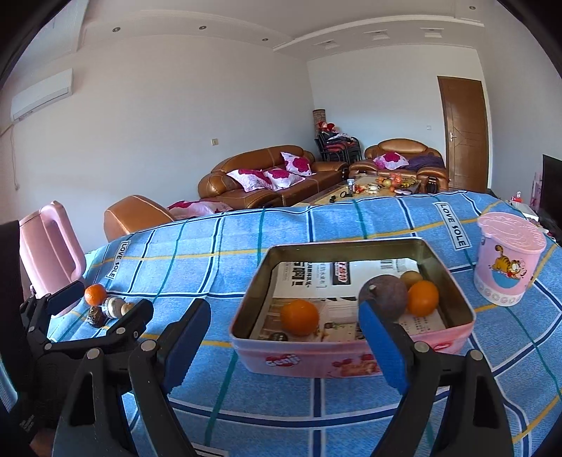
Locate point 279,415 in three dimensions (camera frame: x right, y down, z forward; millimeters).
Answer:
(-3, 130, 124)

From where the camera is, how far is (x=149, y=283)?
1.017ft

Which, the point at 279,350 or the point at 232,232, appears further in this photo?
the point at 232,232

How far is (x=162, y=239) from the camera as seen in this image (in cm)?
37.1

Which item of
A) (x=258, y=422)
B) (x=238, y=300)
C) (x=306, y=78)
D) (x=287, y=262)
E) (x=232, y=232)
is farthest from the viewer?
(x=306, y=78)

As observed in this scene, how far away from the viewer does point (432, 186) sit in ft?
7.86

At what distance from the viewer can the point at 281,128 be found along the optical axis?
332.2 cm

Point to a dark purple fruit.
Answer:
(385, 295)

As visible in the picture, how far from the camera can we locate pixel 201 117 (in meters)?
2.25

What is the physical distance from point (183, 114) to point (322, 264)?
2.68 meters

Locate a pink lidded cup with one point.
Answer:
(508, 262)

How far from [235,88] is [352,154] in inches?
91.06

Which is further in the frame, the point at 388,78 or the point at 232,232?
the point at 388,78

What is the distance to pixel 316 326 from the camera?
7.41 inches

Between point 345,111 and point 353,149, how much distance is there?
0.89 metres

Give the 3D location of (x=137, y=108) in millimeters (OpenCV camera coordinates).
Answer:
(-1595, -1461, 1605)

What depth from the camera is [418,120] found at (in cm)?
285.2

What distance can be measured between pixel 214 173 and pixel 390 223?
2.47 meters

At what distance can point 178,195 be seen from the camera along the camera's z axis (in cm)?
228.6

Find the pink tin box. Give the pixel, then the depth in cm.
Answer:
(351, 362), 13.6 cm

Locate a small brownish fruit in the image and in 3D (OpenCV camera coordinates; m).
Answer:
[412,278], at (0.143, 0.040, 0.207)
